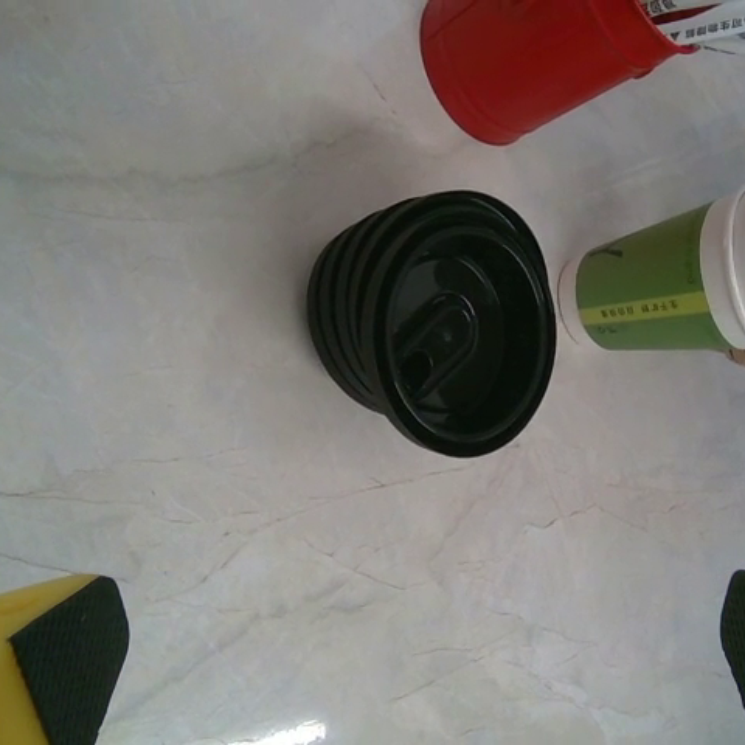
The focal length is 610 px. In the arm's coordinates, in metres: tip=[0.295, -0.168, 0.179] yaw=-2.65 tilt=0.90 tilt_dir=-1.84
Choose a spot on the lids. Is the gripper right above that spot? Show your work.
Lids: at (436, 320)
Where the gripper would land: (120, 526)
Offset right in the image ≈ 0.092 m
Offset up in the image ≈ 0.076 m
Image right, in the arm's axes = (cos(yaw), sin(yaw)) = (cos(-2.65), sin(-2.65)) = (-0.882, -0.472)
Image up, in the arm's axes = (-sin(yaw), cos(yaw)) = (0.472, -0.882)
Move = offset right * image right + offset up * image up = 0.092 * (-0.882, -0.472) + 0.076 * (0.472, -0.882) = (-0.045, -0.110) m
Goal = tip + move = (0.295, -0.168) + (-0.045, -0.110) = (0.250, -0.278) m
Distance to move = sqrt((-0.045)^2 + (-0.110)^2) = 0.119 m
Lined up (within 0.02 m)? 0.119 >= 0.02, so no
